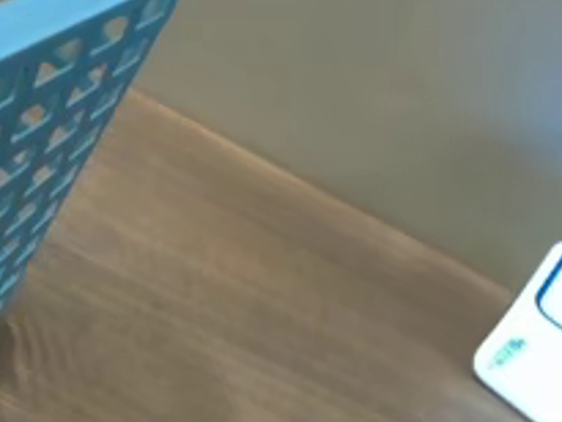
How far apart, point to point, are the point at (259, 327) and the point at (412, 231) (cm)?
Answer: 23.4 cm
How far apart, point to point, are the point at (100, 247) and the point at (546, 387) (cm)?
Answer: 32.7 cm
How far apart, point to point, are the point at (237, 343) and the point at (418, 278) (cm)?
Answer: 21.2 cm
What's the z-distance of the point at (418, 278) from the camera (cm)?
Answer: 73.2 cm
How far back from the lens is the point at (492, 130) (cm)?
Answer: 72.2 cm
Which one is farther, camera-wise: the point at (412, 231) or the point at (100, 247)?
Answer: The point at (412, 231)
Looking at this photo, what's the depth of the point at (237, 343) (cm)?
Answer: 57.4 cm
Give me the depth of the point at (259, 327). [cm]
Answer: 59.7 cm
